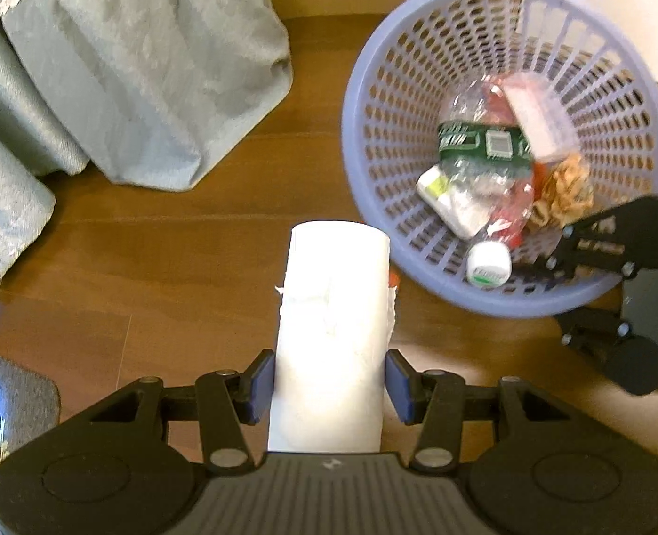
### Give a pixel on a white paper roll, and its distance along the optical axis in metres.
336,292, 0.131 m

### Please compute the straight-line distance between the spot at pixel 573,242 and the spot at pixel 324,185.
0.311 m

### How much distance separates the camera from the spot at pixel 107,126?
0.363 m

